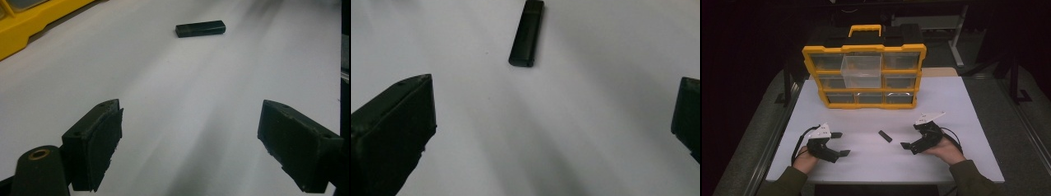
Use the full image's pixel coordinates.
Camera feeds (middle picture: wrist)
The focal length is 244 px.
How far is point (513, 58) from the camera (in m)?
0.177
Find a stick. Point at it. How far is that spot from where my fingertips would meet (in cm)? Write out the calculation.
Where the fingertips would meet: pixel (547, 77), depth ≈ 11.2 cm
Stick: pixel (527, 33), depth ≈ 18.7 cm
Ahead = object depth − fingertip depth = 18.7 − 11.2 = 7.5 cm
Right of the fingertips ≈ -1.0 cm
Down from the fingertips ≈ -3.0 cm
Total distance = √(ahead² + right² + down²) = √(7.5² + (-1.0)² + (-3.0)²) = 8.1 cm
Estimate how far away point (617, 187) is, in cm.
13.3
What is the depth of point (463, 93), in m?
0.178
